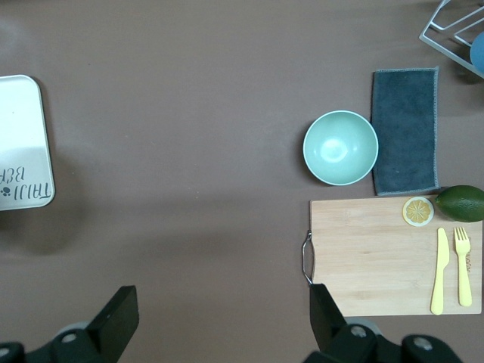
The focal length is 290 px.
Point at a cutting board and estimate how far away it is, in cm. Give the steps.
Location: (375, 261)
Endpoints: (396, 197), (398, 314)
Size in the image = √((398 − 396)² + (314 − 197)²) = 117 px
Actual size ≈ 23.6 cm
Distance from the camera = focal length × actual size / size in the image = 290 × 23.6 / 117 = 58.5 cm
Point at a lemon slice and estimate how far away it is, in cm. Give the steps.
Location: (417, 211)
Endpoints: (402, 211), (433, 211)
Size in the image = 433 − 402 = 31 px
Actual size ≈ 5.9 cm
Distance from the camera = focal length × actual size / size in the image = 290 × 5.9 / 31 = 55.2 cm
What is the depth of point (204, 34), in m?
0.57
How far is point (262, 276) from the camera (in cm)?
59.6
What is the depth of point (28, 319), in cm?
62.1
